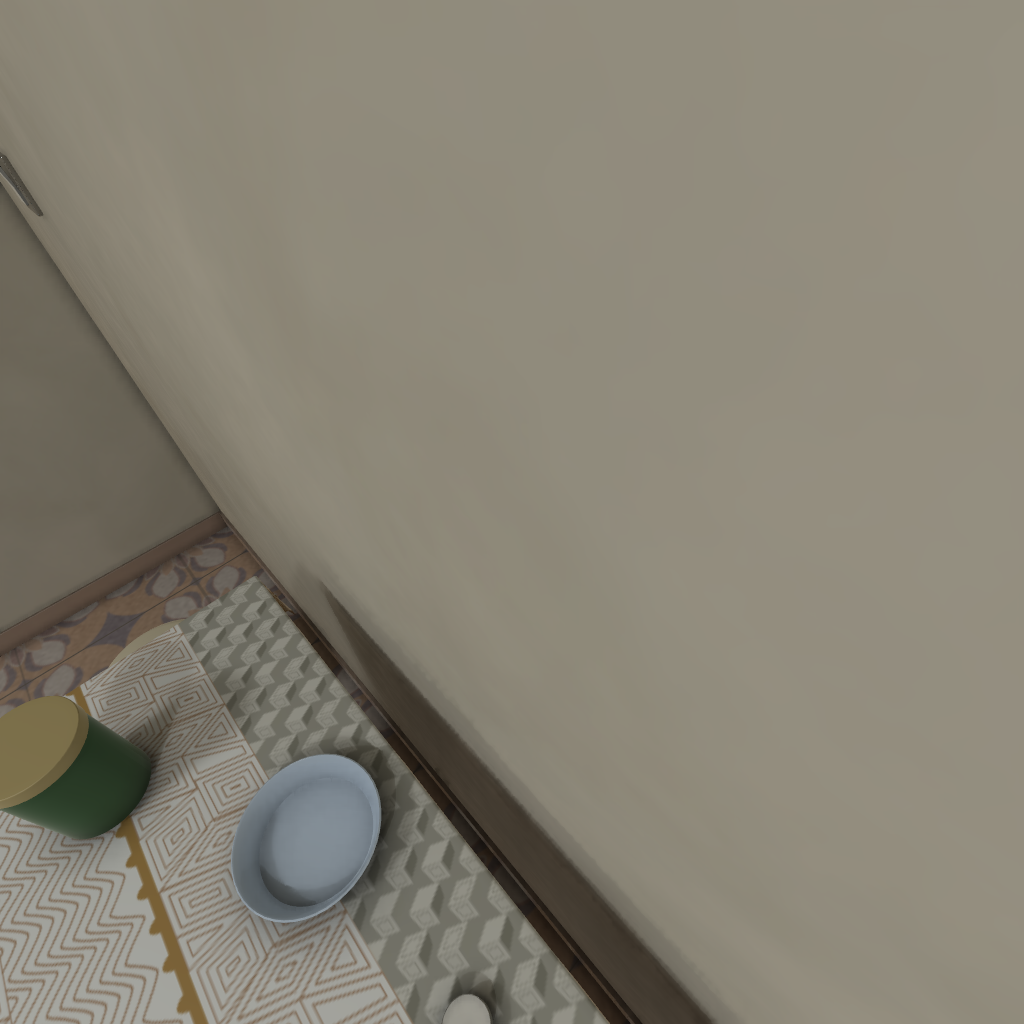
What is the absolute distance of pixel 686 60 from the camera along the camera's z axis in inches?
3.33

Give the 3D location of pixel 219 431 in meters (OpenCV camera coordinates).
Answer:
(-0.407, -0.112, 0.748)

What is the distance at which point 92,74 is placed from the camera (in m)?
0.304

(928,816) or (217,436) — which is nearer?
(928,816)

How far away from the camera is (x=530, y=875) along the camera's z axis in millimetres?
930

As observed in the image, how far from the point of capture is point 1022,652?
0.097 m

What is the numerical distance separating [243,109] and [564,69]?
0.527 ft

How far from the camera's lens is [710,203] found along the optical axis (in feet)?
0.308

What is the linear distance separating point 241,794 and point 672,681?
536mm

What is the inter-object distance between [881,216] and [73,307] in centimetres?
178.0

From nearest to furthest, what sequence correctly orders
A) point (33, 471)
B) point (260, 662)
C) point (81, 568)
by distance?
1. point (260, 662)
2. point (33, 471)
3. point (81, 568)

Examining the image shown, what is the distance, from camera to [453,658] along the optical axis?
1.450 feet

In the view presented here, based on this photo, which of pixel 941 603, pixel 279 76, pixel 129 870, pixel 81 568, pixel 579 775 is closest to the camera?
pixel 941 603

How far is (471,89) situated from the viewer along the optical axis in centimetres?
11.8

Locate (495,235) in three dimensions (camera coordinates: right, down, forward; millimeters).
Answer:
(-4, -71, 137)

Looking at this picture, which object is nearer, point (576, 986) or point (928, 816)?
point (928, 816)

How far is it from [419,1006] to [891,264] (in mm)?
565

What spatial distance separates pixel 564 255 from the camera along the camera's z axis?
124mm

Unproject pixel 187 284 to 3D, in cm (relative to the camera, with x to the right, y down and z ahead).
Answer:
(-24.9, -17.5, 41.2)

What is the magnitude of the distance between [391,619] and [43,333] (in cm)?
140.9

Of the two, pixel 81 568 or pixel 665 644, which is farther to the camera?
pixel 81 568

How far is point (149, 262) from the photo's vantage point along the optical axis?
0.472m

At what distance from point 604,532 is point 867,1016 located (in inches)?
9.76
